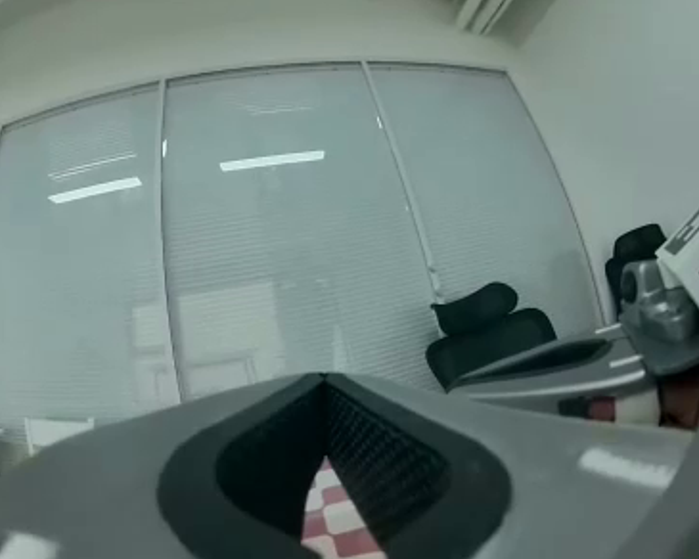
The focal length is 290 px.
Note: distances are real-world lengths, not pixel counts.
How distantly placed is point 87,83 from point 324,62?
1.277 m

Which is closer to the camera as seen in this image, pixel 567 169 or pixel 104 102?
pixel 104 102

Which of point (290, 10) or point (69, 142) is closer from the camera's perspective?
point (69, 142)

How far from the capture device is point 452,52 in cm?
141.1

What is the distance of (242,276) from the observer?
1019mm

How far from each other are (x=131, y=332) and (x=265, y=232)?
0.633m

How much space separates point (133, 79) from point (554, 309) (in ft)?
7.830

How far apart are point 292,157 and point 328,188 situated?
0.206 metres

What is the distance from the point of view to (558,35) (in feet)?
4.026

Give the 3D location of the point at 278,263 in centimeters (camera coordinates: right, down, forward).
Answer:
(-26.3, -5.7, 105.3)

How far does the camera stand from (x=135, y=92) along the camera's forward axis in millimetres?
979

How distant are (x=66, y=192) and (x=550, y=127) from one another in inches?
103.98

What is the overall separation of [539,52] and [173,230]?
7.938 feet

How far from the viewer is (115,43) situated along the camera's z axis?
955mm

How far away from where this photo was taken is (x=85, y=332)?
2.784ft

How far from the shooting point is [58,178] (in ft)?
2.822

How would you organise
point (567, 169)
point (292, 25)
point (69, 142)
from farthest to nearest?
point (567, 169)
point (292, 25)
point (69, 142)

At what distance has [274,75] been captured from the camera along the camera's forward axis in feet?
3.762

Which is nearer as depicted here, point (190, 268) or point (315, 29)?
point (190, 268)

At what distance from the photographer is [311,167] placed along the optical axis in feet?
3.698

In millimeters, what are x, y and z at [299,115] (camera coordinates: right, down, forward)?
(-216, -733, 1146)

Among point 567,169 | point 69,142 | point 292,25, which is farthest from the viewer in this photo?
point 567,169

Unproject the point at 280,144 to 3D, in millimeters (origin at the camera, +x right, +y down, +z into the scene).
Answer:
(-289, -570, 1109)
